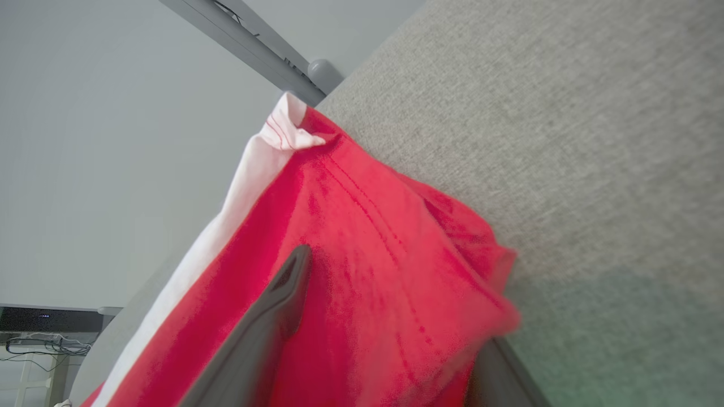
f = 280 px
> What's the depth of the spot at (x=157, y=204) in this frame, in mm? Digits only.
616
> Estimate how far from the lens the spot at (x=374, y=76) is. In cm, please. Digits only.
11.9
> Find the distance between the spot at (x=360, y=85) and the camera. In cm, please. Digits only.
12.5
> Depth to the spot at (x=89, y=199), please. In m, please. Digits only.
0.547
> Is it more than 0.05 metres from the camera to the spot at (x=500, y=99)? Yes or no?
Yes.
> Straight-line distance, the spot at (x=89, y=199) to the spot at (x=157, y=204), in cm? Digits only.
11.8
